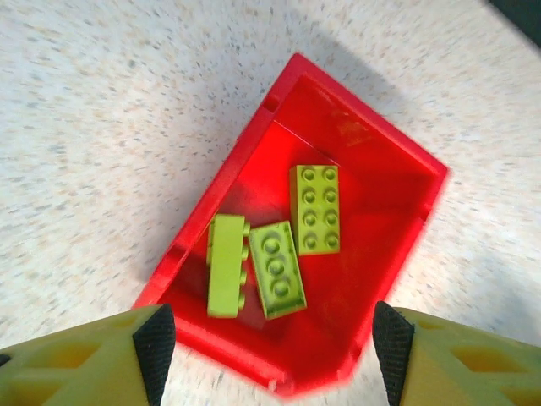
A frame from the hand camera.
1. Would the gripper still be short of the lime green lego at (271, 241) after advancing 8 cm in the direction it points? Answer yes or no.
yes
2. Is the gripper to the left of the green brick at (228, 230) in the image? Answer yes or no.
no
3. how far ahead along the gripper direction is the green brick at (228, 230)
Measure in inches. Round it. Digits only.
4
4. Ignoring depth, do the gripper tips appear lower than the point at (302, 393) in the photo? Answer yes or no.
no
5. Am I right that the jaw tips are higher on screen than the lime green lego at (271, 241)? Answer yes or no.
no
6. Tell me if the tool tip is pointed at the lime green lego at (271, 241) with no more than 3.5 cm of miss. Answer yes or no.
no
